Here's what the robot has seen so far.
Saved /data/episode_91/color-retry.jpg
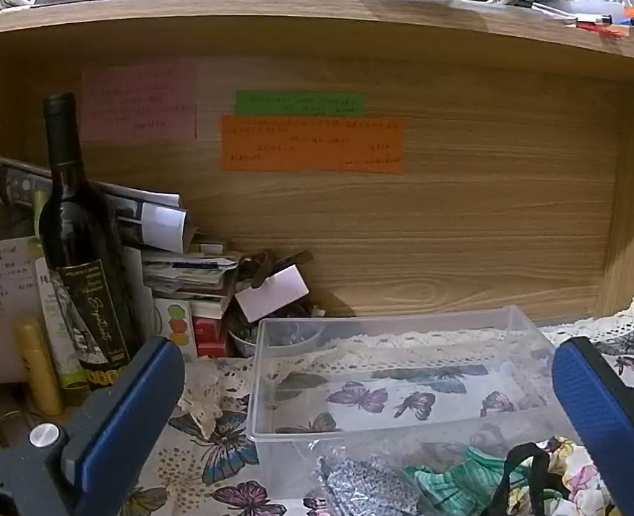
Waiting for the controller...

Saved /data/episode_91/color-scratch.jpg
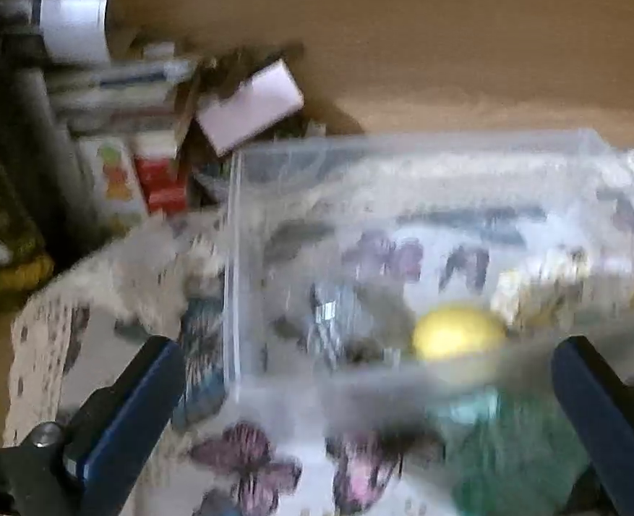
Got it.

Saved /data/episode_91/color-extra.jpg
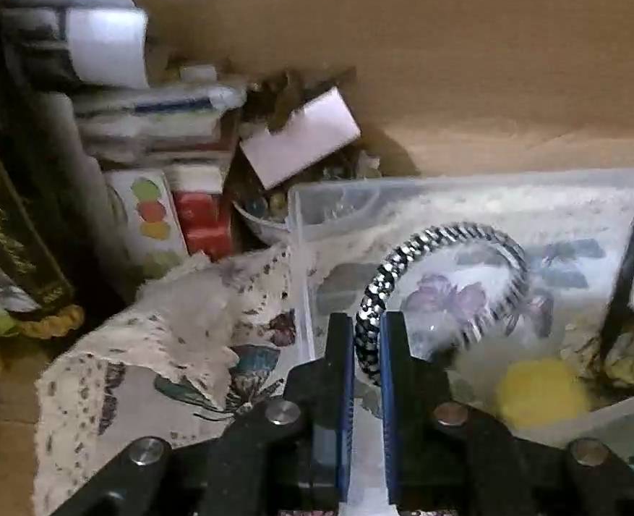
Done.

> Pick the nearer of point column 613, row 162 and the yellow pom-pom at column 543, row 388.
The yellow pom-pom at column 543, row 388
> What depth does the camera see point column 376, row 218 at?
26 centimeters
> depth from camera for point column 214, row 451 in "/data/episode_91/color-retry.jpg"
33 centimeters
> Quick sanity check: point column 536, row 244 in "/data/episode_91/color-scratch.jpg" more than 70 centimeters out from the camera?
No
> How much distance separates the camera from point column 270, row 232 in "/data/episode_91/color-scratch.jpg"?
30 centimeters
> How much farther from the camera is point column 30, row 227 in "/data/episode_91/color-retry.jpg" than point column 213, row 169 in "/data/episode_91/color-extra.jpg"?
13 centimeters
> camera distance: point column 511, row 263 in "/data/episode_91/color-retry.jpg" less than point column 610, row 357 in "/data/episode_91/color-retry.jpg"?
No
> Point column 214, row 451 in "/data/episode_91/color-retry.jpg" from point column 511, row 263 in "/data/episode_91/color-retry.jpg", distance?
41 centimeters
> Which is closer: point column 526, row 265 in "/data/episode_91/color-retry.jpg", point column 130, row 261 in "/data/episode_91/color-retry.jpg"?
Point column 130, row 261 in "/data/episode_91/color-retry.jpg"
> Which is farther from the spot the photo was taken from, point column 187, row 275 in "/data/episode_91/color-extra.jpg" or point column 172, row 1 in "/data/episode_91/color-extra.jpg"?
Point column 172, row 1 in "/data/episode_91/color-extra.jpg"
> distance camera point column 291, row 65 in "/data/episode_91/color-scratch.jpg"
34 centimeters
